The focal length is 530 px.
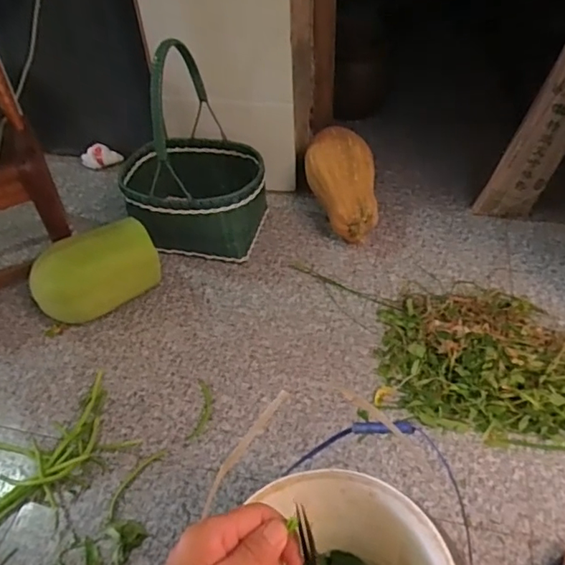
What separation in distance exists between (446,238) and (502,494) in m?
0.59

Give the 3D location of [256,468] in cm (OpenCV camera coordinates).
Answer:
(-4.3, 30.7, 87.2)

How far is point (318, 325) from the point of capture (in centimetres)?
106.7

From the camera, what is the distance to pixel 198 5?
1.10 meters

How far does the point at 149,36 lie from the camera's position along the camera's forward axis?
44.42 inches

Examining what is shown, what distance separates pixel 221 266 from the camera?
3.940ft

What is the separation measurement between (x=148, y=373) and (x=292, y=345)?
0.28 metres

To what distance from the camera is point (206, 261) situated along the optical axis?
1211 millimetres

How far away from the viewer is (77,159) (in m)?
1.45

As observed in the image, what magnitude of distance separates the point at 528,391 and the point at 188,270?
0.72 metres

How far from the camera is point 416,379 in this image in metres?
0.95

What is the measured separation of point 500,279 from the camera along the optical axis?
3.659 ft

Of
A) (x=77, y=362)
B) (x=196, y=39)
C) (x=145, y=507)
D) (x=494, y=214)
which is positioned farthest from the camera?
(x=494, y=214)

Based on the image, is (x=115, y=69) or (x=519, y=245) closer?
(x=519, y=245)

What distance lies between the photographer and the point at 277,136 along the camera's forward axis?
1258 mm

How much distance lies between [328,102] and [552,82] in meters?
0.53

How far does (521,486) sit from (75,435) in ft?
2.41

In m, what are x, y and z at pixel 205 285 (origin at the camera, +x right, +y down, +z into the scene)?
(-0.170, 0.006, 1.164)

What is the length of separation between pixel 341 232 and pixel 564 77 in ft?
1.73

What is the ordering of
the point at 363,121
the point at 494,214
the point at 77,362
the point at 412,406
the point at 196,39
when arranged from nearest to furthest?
the point at 412,406 → the point at 77,362 → the point at 196,39 → the point at 494,214 → the point at 363,121

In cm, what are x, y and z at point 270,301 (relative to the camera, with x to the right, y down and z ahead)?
(-2.5, 4.0, 111.8)

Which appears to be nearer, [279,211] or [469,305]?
[469,305]

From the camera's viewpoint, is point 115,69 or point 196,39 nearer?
point 196,39
